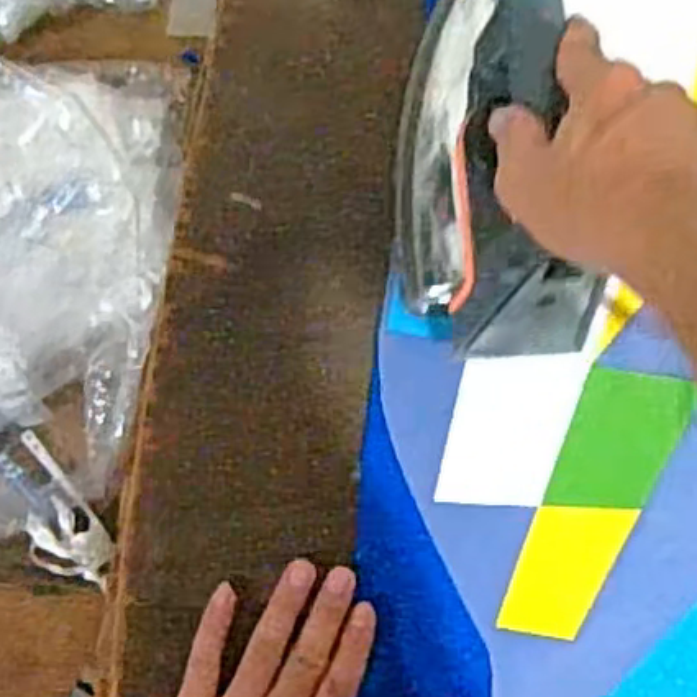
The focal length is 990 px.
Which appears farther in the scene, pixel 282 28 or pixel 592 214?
pixel 282 28

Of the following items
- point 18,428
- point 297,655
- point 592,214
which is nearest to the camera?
point 592,214

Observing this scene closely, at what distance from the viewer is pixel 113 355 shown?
0.537 meters

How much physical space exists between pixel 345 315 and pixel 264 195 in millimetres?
82

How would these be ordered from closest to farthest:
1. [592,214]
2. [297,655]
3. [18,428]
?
[592,214] < [297,655] < [18,428]

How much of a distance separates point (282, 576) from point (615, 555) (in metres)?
0.181

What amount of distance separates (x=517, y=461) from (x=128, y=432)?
8.40 inches

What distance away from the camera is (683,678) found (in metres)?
0.544

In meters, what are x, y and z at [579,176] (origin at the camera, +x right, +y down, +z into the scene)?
(0.092, -0.069, 0.441)

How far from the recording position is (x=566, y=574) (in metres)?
0.554

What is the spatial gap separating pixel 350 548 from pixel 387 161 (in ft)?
0.721

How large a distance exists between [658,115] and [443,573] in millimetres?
246

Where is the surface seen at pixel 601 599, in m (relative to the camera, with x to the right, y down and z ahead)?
(0.133, 0.137, 0.554)

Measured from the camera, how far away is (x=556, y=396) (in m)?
0.573

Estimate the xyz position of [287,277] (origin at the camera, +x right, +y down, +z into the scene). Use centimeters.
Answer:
(-3.5, -3.8, 56.3)

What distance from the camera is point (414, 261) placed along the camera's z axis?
0.576 meters

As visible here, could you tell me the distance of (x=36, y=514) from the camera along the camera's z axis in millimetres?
542

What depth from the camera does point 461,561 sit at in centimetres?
54.6

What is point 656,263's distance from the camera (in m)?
0.405

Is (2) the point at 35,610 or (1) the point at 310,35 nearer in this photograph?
(2) the point at 35,610

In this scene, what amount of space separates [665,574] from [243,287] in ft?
0.898

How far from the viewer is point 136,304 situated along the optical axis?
574 mm
